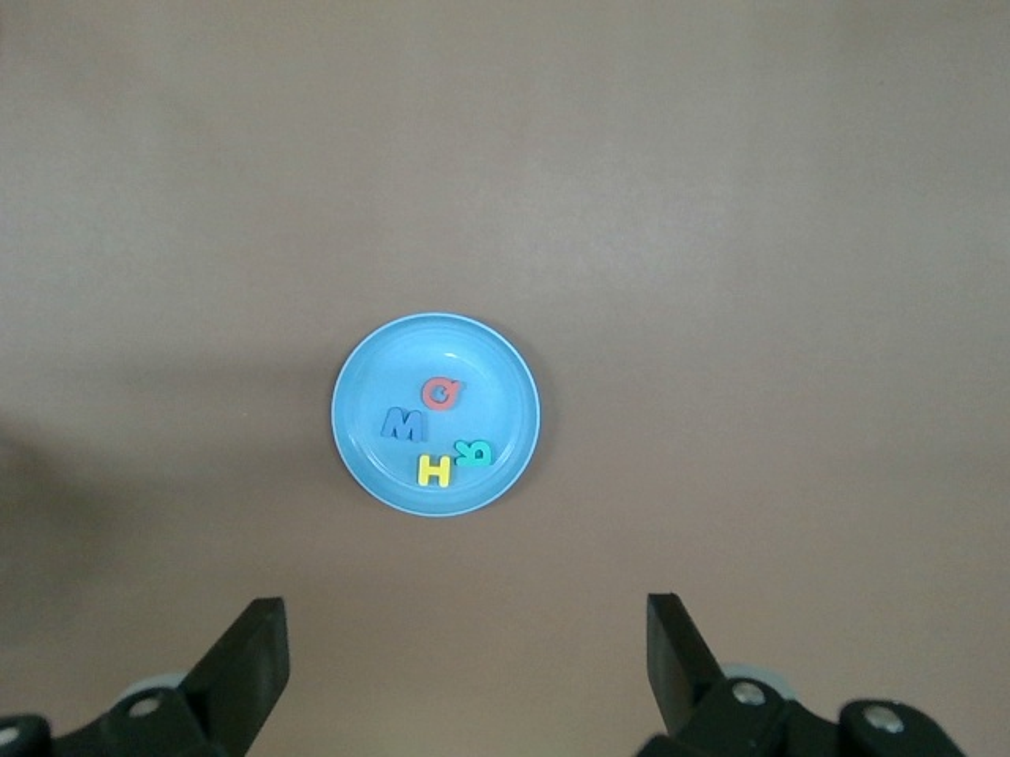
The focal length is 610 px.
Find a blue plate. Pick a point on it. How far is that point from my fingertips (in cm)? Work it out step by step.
Where the fingertips would meet: at (468, 603), depth ≈ 16.4 cm
Blue plate: at (360, 458), depth ≈ 59.1 cm
Forward = object depth − fingertip depth = 59.1 − 16.4 = 42.7 cm
Right of the fingertips ≈ -13.3 cm
Down from the fingertips ≈ 1.5 cm
Straight-line distance = √(forward² + right² + down²) = √(42.7² + (-13.3)² + 1.5²) = 44.7 cm
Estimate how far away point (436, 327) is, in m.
0.58
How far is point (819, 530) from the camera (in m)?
0.63
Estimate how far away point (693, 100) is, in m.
0.56
